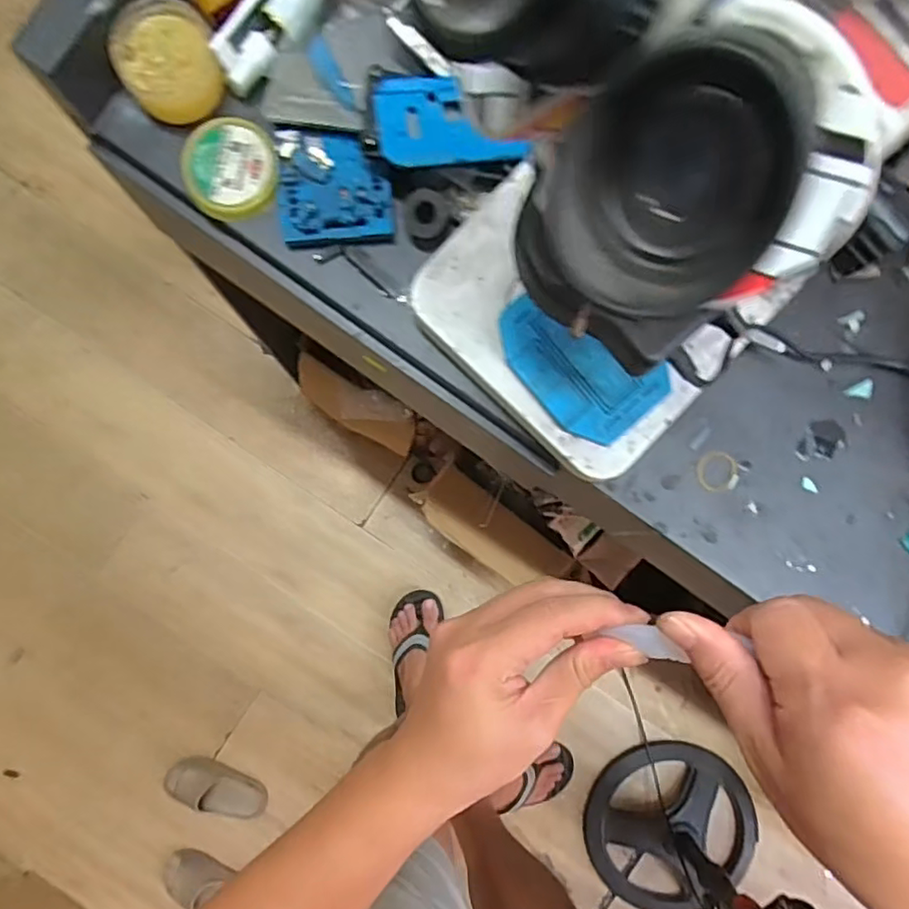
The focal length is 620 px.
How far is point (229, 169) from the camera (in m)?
0.450
